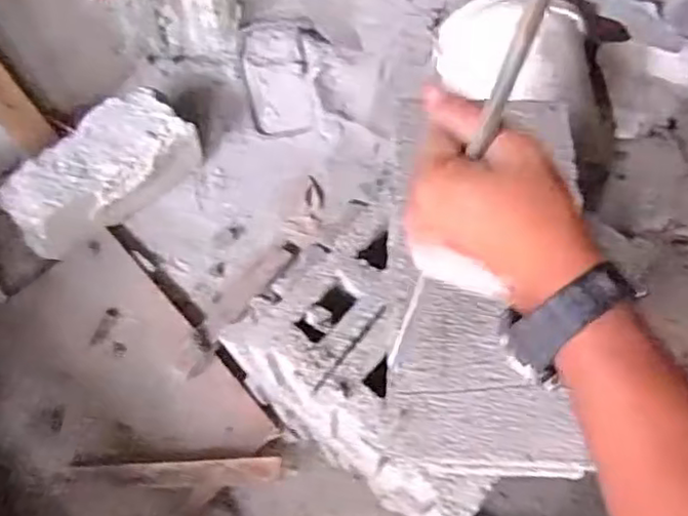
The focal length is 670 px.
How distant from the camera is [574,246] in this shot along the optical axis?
0.346 metres

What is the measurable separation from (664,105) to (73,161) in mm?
1253

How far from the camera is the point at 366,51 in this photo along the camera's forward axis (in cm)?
156.2

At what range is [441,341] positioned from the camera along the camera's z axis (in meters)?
0.642

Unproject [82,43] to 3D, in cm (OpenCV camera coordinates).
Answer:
(-53.3, -43.7, 135.2)

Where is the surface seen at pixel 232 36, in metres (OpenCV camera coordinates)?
(-0.263, -0.521, 1.564)

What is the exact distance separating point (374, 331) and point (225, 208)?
2.493ft

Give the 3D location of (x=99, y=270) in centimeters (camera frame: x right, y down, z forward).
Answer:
(-48.3, 2.4, 131.7)

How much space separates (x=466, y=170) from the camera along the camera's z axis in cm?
34.8

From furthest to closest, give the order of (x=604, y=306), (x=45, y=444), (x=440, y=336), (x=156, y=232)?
1. (x=156, y=232)
2. (x=45, y=444)
3. (x=440, y=336)
4. (x=604, y=306)

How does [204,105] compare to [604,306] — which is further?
[204,105]

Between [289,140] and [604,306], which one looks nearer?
[604,306]

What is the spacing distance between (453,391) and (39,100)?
111.7cm

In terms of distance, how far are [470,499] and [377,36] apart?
1194mm

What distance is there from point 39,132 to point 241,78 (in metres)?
0.458

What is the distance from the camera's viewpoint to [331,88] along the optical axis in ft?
5.024

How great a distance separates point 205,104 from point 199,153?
0.433 ft

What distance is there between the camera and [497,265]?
14.21 inches

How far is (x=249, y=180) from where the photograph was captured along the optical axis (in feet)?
4.787

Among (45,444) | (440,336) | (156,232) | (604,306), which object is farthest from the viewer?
(156,232)

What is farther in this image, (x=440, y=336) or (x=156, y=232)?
(x=156, y=232)

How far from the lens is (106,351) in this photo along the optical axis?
1.263m

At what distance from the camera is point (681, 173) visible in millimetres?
1444
